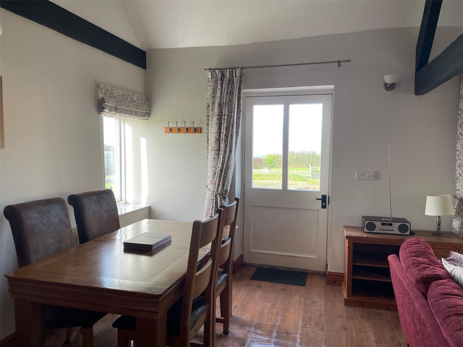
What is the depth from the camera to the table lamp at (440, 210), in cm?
269.9
